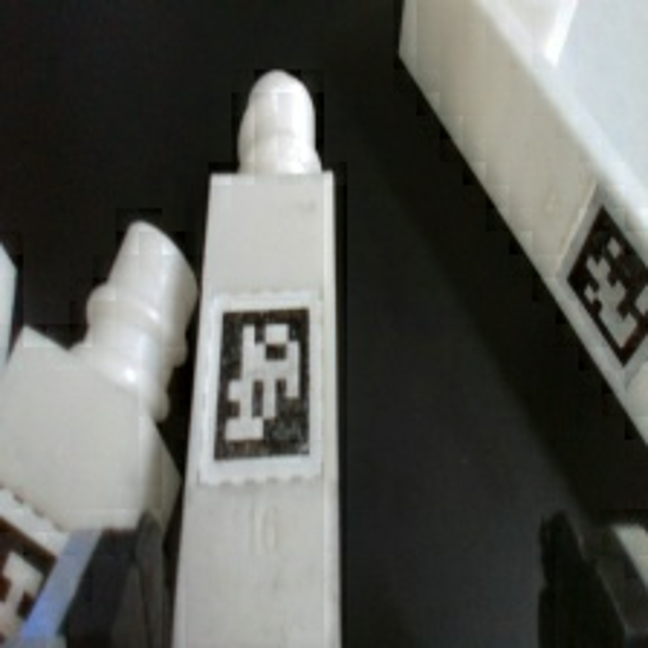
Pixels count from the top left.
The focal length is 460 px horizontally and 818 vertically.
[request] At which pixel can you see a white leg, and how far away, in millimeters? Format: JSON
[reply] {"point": [261, 377], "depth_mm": 97}
